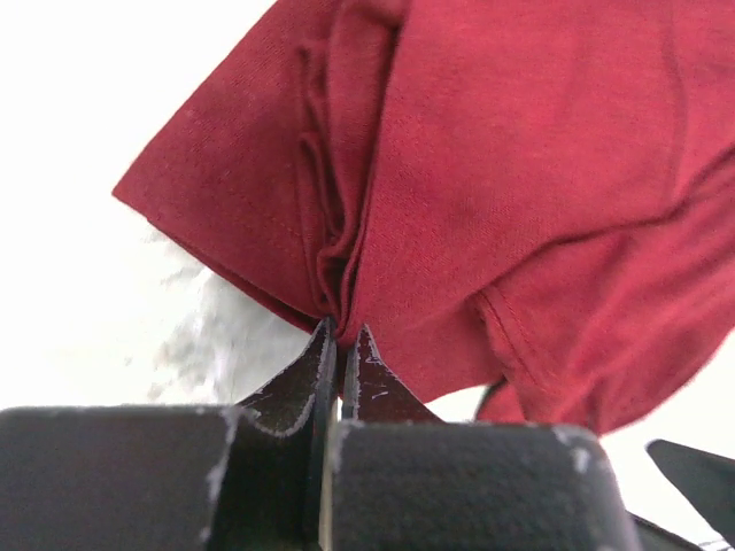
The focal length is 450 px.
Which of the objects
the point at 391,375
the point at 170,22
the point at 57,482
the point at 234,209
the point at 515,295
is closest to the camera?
the point at 57,482

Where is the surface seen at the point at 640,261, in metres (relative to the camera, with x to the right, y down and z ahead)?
(0.136, -0.009, 0.221)

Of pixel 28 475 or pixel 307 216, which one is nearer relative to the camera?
pixel 28 475

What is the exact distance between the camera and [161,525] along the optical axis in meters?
0.03

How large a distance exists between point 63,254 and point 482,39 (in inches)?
5.92

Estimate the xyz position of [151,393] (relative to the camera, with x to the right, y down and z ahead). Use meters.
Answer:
(-0.075, 0.040, 0.156)

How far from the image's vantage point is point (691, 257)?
0.781 feet

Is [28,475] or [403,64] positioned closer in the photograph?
[28,475]

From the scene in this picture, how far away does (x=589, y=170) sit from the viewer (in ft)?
0.61

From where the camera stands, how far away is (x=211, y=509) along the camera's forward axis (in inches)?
1.32

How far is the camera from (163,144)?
129 mm

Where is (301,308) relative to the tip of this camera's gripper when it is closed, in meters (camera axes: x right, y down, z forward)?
(-0.017, -0.007, 0.010)

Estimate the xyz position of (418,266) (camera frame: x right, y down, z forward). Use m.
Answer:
(0.019, -0.004, 0.164)

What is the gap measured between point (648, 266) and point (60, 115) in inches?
9.89

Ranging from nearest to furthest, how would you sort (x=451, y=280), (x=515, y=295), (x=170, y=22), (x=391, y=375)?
1. (x=391, y=375)
2. (x=170, y=22)
3. (x=451, y=280)
4. (x=515, y=295)

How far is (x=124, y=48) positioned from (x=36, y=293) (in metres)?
0.07

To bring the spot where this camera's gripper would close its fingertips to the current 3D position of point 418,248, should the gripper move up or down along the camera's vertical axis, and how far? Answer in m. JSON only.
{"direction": "up", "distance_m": 0.028}

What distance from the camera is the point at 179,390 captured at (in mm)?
161

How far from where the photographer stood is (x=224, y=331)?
0.16 meters

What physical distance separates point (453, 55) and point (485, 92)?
0.02 meters

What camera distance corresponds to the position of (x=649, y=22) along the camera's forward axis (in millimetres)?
180

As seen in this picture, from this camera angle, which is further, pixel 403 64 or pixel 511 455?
pixel 403 64

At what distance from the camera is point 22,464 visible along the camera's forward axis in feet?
0.10

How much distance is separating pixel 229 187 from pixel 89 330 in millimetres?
62

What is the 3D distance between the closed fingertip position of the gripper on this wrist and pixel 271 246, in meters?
0.04

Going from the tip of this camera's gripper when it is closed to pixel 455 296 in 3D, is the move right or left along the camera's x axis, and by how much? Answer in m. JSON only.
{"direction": "right", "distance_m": 0.041}

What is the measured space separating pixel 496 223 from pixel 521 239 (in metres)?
0.02
